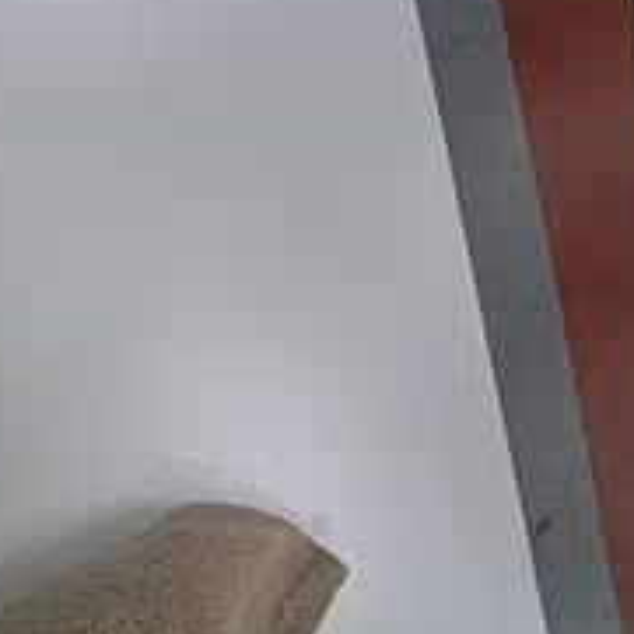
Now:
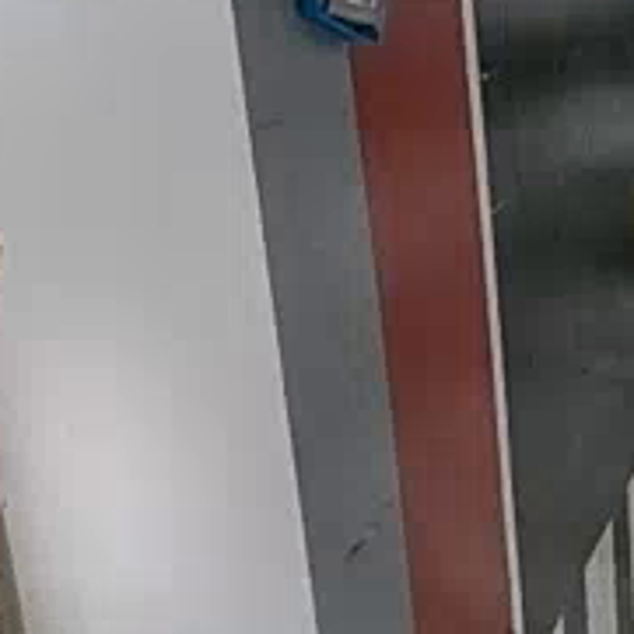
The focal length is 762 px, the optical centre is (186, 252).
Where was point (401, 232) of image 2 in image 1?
[569, 166]
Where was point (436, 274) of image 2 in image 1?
[614, 211]
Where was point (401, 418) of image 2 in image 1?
[584, 376]
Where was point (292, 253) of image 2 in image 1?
hidden
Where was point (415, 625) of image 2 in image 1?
[617, 607]
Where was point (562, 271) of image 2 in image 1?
out of view
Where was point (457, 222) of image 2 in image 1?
out of view
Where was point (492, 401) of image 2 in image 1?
out of view
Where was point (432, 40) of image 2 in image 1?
out of view
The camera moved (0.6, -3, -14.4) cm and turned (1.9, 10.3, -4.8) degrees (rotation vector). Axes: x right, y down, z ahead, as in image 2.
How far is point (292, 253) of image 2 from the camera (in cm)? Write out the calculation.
Match in image 1: hidden, so can't triangulate
Depth by eye ≈ 194.2 cm
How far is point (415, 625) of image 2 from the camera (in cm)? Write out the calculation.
Match in image 1: (617, 607)
Lens distortion: too large to triangulate
Depth by eye ≈ 249.6 cm
